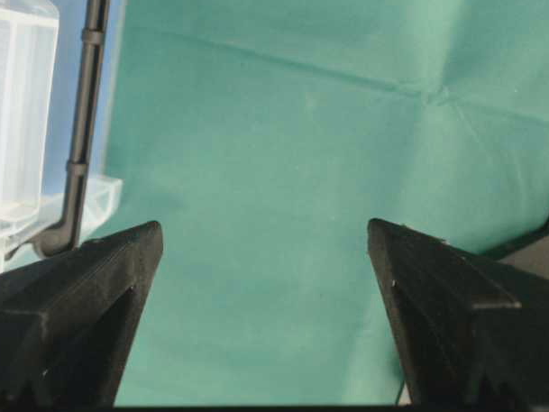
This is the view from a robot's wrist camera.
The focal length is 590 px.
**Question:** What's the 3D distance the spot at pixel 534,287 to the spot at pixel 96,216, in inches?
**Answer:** about 11.4 in

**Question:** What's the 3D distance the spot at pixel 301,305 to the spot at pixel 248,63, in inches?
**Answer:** about 6.2 in

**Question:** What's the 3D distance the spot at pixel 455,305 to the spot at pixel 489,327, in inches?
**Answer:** about 0.5 in

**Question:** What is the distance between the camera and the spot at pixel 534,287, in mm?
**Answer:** about 102 mm

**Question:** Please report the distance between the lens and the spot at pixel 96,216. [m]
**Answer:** about 0.349 m

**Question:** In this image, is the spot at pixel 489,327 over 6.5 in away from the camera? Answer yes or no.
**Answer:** no

